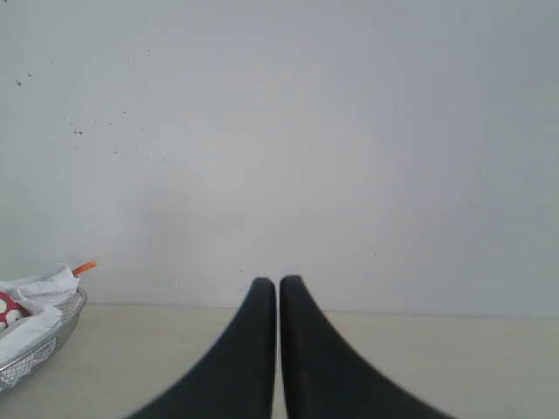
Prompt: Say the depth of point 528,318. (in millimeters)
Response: around 641 mm

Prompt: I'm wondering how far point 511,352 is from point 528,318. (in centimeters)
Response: around 11.5 cm

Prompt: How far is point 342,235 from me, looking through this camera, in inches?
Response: around 26.3 in

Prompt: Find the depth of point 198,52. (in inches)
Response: around 24.8 in

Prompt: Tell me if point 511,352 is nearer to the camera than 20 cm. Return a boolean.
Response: false

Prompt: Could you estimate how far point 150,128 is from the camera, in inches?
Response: around 26.5 in

